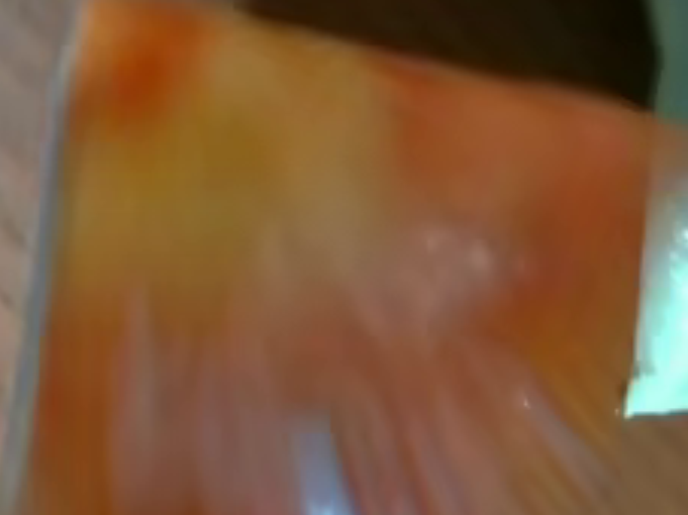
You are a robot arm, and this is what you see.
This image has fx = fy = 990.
farther target (pixel (592, 498), pixel (43, 134)) ... Pixel (592, 498)
pixel (665, 355) depth value ... 6.1 inches
pixel (404, 37) distance from lens ... 5.4 inches
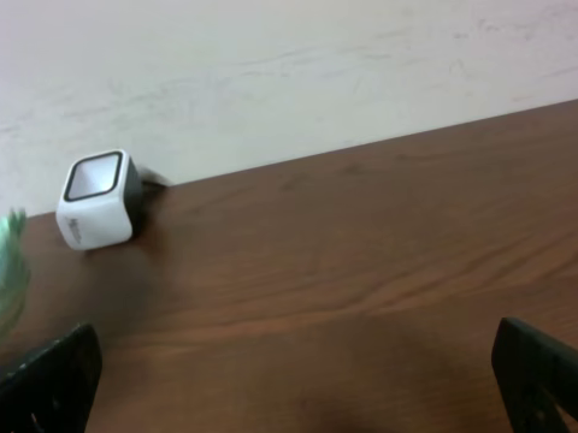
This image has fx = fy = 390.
farther target (pixel (171, 261), pixel (391, 108)) ... Pixel (391, 108)
pixel (573, 170) depth value ... 17.3 inches
pixel (536, 48) distance from lens ... 22.0 inches
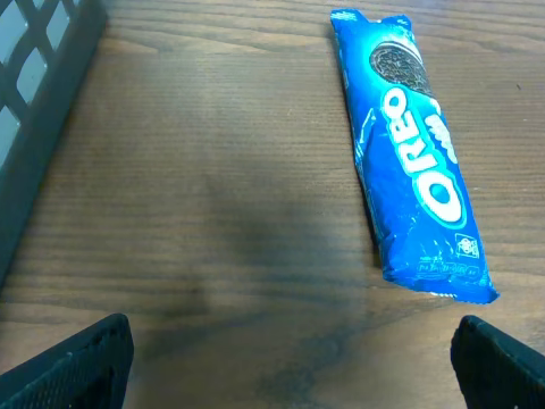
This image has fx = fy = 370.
farther target (pixel (513, 360), pixel (386, 351)) ... Pixel (386, 351)
pixel (270, 155) depth value ... 8.7 inches
pixel (229, 381) distance from lens ... 6.4 inches
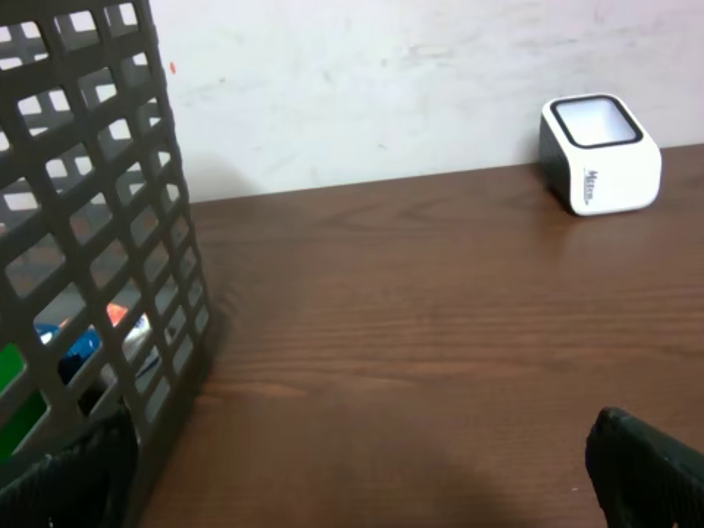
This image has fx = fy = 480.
farther target (pixel (539, 496), pixel (261, 119)) ... Pixel (261, 119)
pixel (239, 499) depth value ... 10.5 inches
pixel (622, 386) distance from lens ... 11.5 inches
